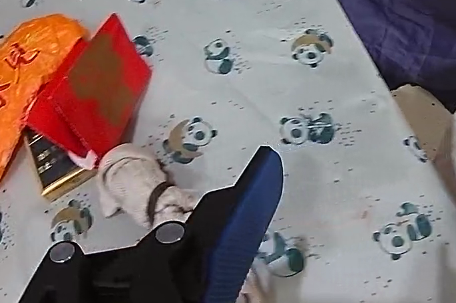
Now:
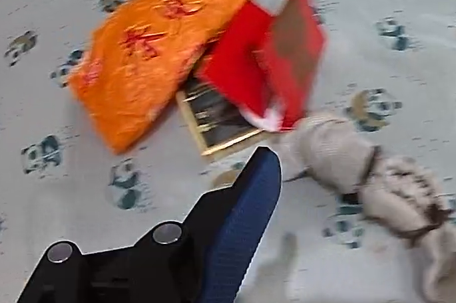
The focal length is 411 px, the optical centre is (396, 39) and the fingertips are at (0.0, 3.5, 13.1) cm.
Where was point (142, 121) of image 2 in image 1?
out of view
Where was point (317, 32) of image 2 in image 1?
[143, 65]
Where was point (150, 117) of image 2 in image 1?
[4, 163]
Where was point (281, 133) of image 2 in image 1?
[102, 171]
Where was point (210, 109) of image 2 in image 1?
[46, 152]
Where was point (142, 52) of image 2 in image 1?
out of view
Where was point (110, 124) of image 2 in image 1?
out of view
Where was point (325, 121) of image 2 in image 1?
[119, 160]
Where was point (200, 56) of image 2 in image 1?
[35, 102]
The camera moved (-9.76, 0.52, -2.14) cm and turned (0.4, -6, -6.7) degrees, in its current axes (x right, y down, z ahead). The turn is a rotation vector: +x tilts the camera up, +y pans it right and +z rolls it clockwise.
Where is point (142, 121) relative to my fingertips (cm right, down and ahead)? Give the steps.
Match in image 1: out of view, so can't triangulate
Depth by eye ≈ 20.7 cm
Right of the camera ≈ -15.2 cm
Down from the camera ≈ 4.9 cm
From the fingertips = (right, down, depth) − fingertips = (-15.2, 4.9, 20.7) − (0.0, 3.5, 13.1) = (-15.2, 1.4, 7.6) cm
Would the fingertips close on that exact spot? no
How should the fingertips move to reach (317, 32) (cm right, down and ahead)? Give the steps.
Match in image 1: (143, 65)
Lens distortion: too large to triangulate
Depth by eye ≈ 28.1 cm
Right of the camera = (x − centre x) × depth / focal length = (317 − 396) × 28.1 / 411 = -5.4 cm
Down from the camera = (y − centre y) × depth / focal length = (32 − 39) × 28.1 / 411 = -0.5 cm
From the fingertips = (right, down, depth) − fingertips = (-5.4, -0.5, 28.1) − (0.0, 3.5, 13.1) = (-5.4, -4.0, 15.0) cm
Would the fingertips close on that exact spot? no
